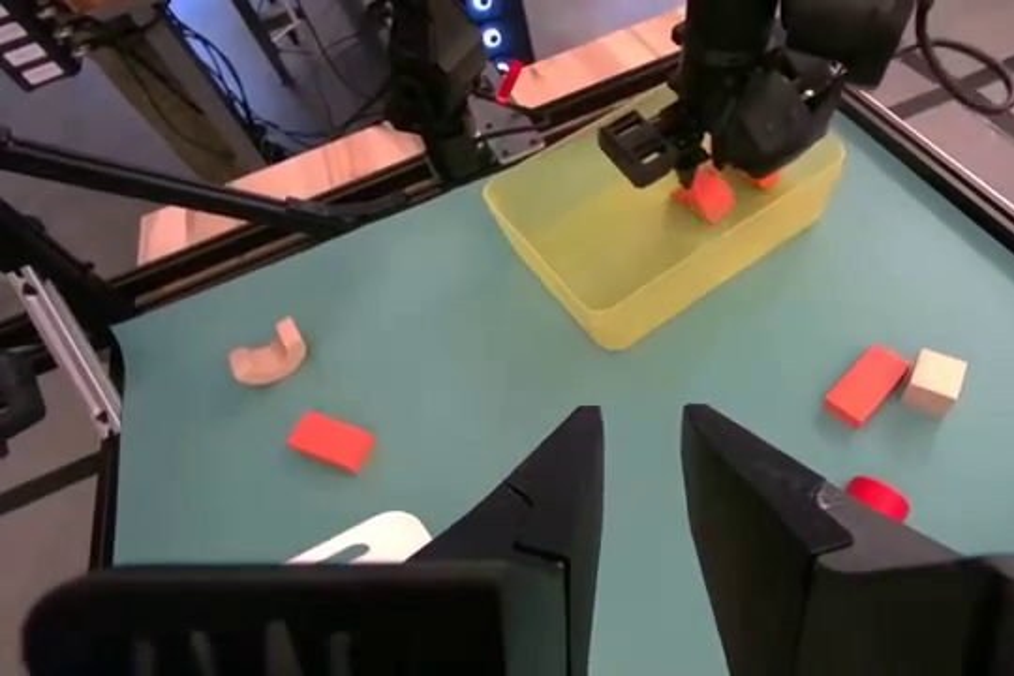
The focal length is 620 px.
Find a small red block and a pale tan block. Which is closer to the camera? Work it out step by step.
Small red block: pixel (323, 438), depth ≈ 46.9 cm
Pale tan block: pixel (936, 374), depth ≈ 40.6 cm
Depths: 40.6 < 46.9
Closer to the camera: pale tan block
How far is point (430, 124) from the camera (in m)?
0.569
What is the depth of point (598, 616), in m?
0.381
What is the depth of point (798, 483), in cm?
7.6
